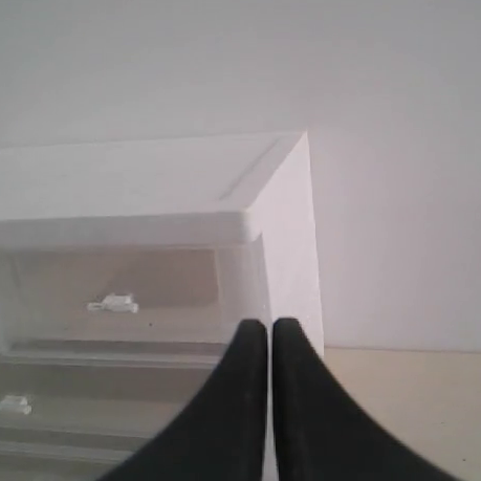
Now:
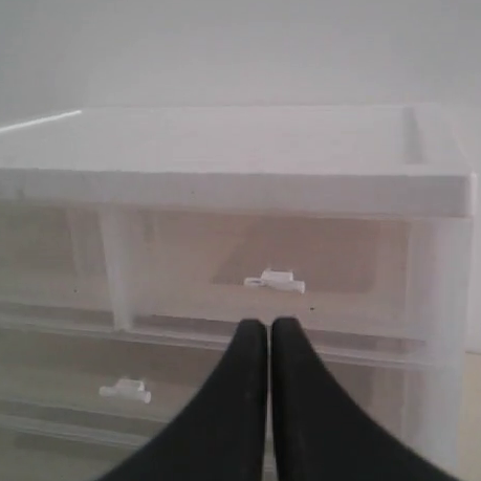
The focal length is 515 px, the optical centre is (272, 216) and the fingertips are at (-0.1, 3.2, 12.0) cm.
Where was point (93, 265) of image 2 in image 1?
out of view
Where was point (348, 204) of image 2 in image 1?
[158, 238]
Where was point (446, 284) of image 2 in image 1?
[251, 297]
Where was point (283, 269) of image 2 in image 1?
[125, 293]
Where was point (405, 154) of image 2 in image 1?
[224, 189]
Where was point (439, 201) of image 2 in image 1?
[224, 232]
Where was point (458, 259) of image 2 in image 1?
[256, 276]
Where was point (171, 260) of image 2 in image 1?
[35, 292]
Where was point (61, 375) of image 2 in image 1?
out of view
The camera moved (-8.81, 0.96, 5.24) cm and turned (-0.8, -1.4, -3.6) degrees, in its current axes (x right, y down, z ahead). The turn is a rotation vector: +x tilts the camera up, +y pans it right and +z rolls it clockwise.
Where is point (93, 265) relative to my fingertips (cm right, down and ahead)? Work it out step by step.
Same point in image 1: out of view, so can't triangulate
Depth ≈ 27.9 cm
Right of the camera = (x - centre x) * depth / focal length = (93 - 272) * 27.9 / 515 = -9.7 cm
Down from the camera = (y - centre y) * depth / focal length = (265 - 216) * 27.9 / 515 = 2.7 cm
From the fingertips = (right, down, depth) - fingertips = (-9.7, 2.7, 27.9) - (-0.1, 3.2, 12.0) = (-9.6, -0.5, 15.9) cm
Would closing now pinch that exact spot? no
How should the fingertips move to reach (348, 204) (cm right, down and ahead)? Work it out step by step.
Same point in image 1: (158, 238)
Lens distortion: small
Corrected for the turn = (158, 238) rotated by (0.8, 1.4, 3.6) degrees = (170, 224)
Shift in x = 170 - 348 = -178 px
Pixels from centre = 170 - 272 = -102 px
Depth = (focal length * move right - pixels from centre * move ahead) / shift = (515 * (-8.81) - (-102) * 5.24) / (-178) = (-4537.15 - (-534.48)) / (-178) = -4002.67 / (-178) = 22.5 cm
Right of the camera = (x - centre x) * depth / focal length = (348 - 272) * 22.5 / 515 = 3.3 cm
Down from the camera = (y - centre y) * depth / focal length = (204 - 216) * 22.5 / 515 = -0.5 cm
From the fingertips = (right, down, depth) - fingertips = (3.3, -0.5, 22.5) - (-0.1, 3.2, 12.0) = (3.4, -3.7, 10.5) cm
Would closing now pinch that exact spot? no
